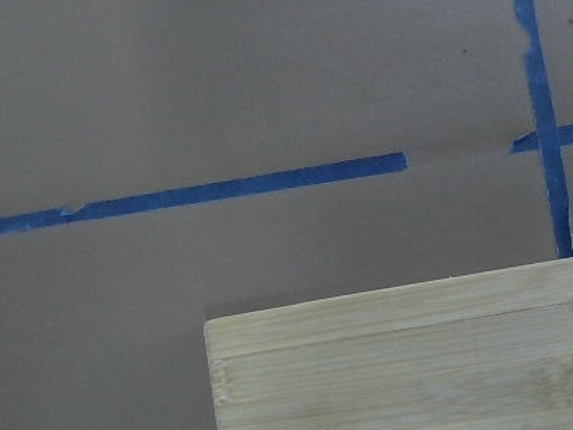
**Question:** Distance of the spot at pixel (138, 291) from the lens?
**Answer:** About 14.8 in from the camera.

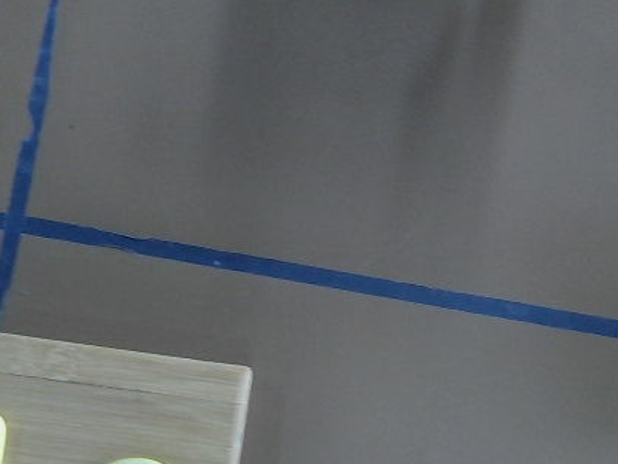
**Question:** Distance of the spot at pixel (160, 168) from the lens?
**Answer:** About 15.0 in from the camera.

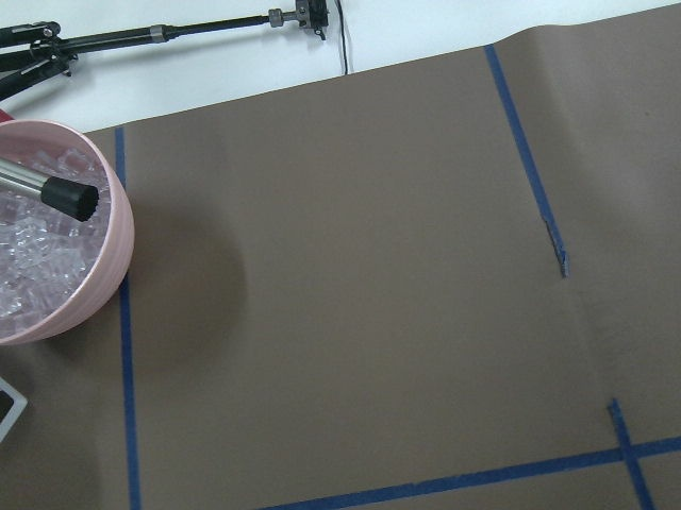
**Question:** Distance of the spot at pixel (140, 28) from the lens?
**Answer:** About 26.6 in from the camera.

